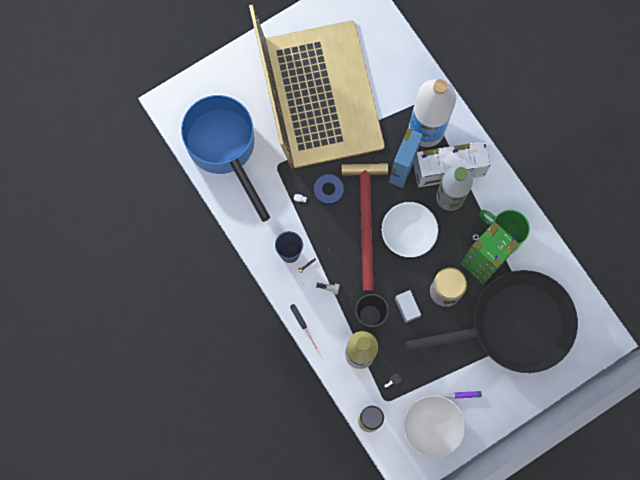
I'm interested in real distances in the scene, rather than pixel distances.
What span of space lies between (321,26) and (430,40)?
79.5 centimetres

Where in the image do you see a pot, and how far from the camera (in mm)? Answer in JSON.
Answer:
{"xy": [222, 140], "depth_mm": 2719}

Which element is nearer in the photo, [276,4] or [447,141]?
[447,141]

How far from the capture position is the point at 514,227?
8.780 ft

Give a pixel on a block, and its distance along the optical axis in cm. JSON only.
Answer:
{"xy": [407, 306], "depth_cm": 259.8}

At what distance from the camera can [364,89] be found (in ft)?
8.987

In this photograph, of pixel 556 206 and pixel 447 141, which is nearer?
pixel 447 141

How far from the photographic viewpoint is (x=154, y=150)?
340.9 centimetres

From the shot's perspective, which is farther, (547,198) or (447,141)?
(547,198)

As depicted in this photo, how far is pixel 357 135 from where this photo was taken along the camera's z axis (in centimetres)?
271.4

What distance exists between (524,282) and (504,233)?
0.748ft

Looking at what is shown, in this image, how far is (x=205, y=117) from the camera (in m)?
2.731

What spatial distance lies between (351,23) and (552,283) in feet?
2.636

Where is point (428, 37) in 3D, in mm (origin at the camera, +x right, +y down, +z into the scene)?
(337, -629, 3490)

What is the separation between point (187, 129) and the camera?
2.698 m

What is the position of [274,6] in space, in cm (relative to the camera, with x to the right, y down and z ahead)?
(-14.2, -73.0, 350.9)

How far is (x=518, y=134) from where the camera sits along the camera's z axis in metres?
3.425

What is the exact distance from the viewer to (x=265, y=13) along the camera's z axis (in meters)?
3.504

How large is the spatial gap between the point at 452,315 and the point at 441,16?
1235mm
